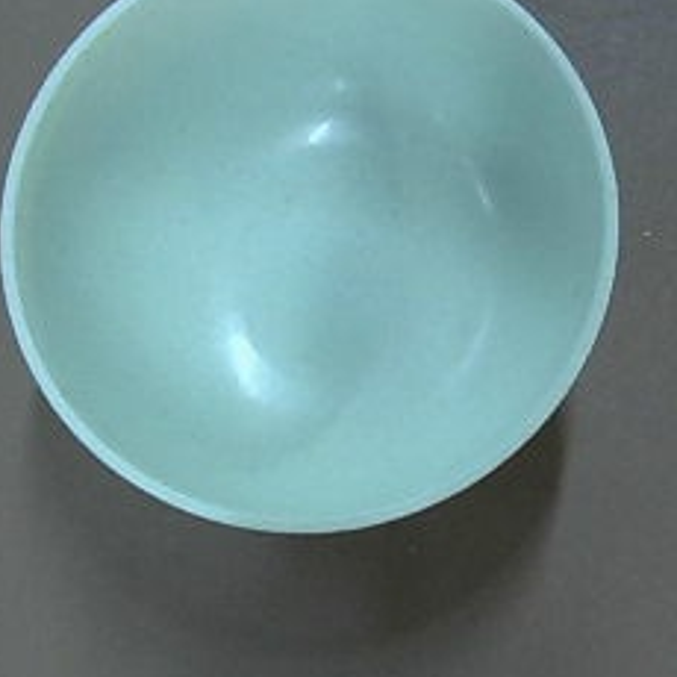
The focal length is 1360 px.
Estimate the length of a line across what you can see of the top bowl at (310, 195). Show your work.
Actual span ≈ 13.5 cm
Edge pixels: (1, 232), (616, 232)
Apparent span = 616 - 1 = 615 px
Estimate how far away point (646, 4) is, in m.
0.360
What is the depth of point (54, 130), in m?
0.307
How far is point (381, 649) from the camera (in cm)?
34.2
